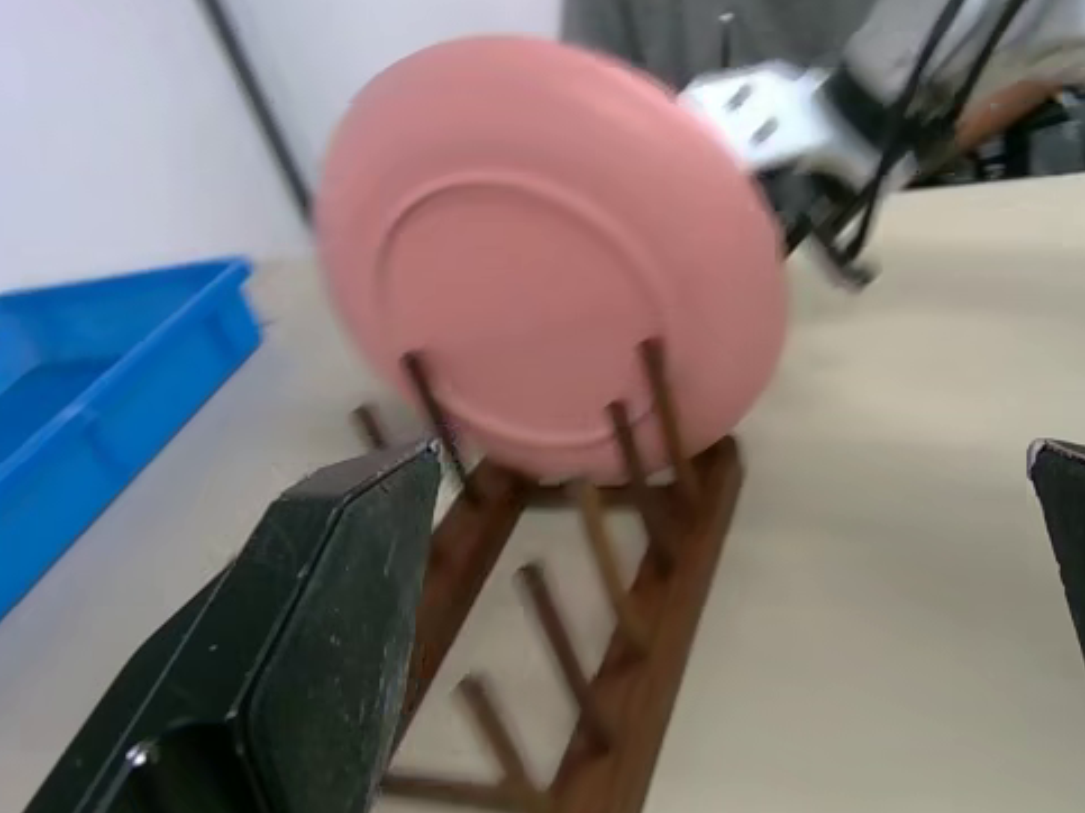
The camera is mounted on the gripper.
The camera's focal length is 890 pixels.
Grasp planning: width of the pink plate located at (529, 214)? Maybe 18.0 cm.
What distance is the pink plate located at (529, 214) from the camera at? Approximately 30.9 cm.
